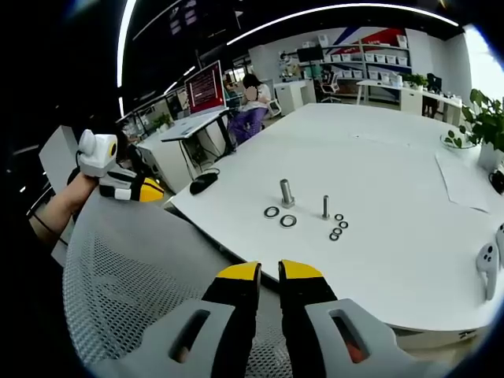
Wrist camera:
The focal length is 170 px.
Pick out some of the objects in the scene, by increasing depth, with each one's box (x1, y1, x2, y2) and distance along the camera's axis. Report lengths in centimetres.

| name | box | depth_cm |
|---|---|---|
| black computer mouse | [190, 172, 218, 195] | 54.3 |
| white desk | [274, 80, 317, 116] | 321.1 |

